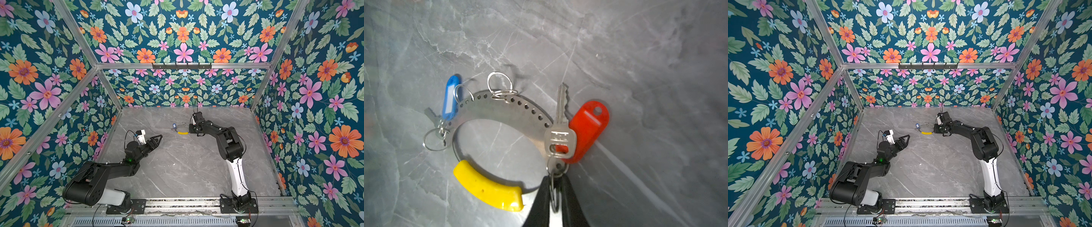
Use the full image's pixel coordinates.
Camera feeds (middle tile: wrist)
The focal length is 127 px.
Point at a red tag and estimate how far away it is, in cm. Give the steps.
Position in the image: (586, 129)
Opposite edges: (570, 122), (594, 141)
Span in the image = sqrt((594 - 570)^2 + (141 - 122)^2) = 31 px
Real span: about 2.2 cm
Depth = focal length * real span / span in the image = 127 * 2.2 / 31 = 9.0 cm
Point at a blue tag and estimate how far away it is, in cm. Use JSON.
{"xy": [450, 98], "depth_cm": 14.2}
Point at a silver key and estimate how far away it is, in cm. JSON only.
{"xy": [560, 125], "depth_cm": 10.0}
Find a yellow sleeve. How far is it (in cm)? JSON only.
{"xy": [488, 186], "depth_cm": 11.6}
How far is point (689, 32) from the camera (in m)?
0.084
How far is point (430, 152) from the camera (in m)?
0.153
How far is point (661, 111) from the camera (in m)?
0.085
